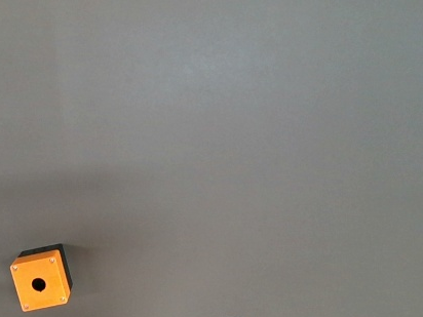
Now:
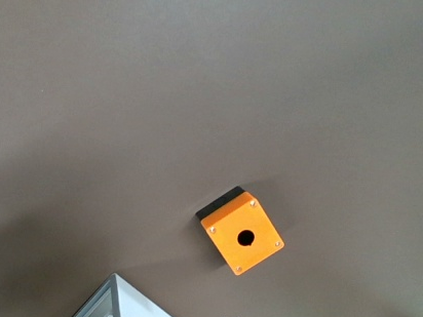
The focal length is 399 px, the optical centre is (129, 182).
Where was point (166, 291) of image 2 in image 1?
out of view
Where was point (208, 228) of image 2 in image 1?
[13, 265]
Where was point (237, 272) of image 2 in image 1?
[24, 309]
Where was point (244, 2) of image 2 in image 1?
[107, 110]
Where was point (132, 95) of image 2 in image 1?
[2, 144]
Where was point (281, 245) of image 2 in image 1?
[65, 301]
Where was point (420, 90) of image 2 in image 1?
[222, 226]
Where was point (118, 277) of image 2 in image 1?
out of view
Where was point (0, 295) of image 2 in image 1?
out of view
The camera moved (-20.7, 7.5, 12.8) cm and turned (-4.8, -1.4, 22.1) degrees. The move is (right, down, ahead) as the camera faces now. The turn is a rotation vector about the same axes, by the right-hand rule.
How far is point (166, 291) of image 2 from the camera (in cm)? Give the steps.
Match in image 1: out of view, so can't triangulate
Depth ≈ 57.0 cm
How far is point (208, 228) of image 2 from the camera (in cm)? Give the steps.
Match in image 1: (13, 265)
Lens distortion: small
Without the rotation = (13, 265) rotated by (4.8, 1.4, -22.1) degrees = (58, 266)
Shift in x = 58 - 208 = -150 px
Pixels from centre = 58 - 129 = -71 px
Depth = (focal length × move right - pixels from centre × move ahead) / shift = (399 × (-20.7) - (-71) × 12.8) / (-150) = (-8259.3 - (-908.8)) / (-150) = -7350.5 / (-150) = 49.0 cm
